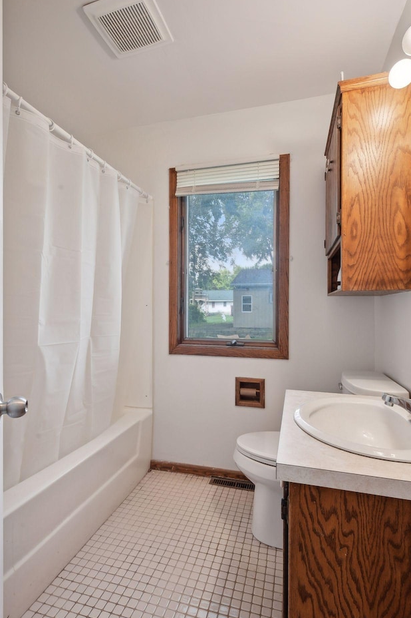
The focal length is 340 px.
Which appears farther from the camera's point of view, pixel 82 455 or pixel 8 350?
pixel 82 455

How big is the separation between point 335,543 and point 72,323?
1311 millimetres

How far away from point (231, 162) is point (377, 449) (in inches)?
74.4

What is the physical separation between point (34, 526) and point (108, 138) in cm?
242

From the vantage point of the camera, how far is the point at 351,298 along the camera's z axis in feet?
6.74

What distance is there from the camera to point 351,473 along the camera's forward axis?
805mm

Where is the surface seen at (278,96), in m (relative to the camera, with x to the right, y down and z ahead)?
(0.45, -1.29, 2.10)

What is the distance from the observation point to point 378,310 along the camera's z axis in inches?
76.9

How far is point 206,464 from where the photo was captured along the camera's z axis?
231cm

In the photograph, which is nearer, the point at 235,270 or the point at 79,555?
the point at 79,555

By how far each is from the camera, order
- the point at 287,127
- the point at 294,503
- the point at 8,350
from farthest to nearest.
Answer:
1. the point at 287,127
2. the point at 8,350
3. the point at 294,503

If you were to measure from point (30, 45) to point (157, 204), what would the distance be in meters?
1.06

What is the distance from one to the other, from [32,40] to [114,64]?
381 millimetres

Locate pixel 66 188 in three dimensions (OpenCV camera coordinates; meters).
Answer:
(-0.64, -0.55, 1.57)

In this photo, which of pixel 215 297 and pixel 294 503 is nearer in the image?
pixel 294 503

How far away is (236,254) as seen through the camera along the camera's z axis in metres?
2.32

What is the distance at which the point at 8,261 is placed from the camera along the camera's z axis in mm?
1290

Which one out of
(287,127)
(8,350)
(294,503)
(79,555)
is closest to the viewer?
(294,503)

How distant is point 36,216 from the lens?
1351 mm

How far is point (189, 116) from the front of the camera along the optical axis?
231 cm

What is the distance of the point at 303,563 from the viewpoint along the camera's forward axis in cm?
83

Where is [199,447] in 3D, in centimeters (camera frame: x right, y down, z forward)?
(-4, 94, 233)

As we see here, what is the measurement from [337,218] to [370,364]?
3.43ft
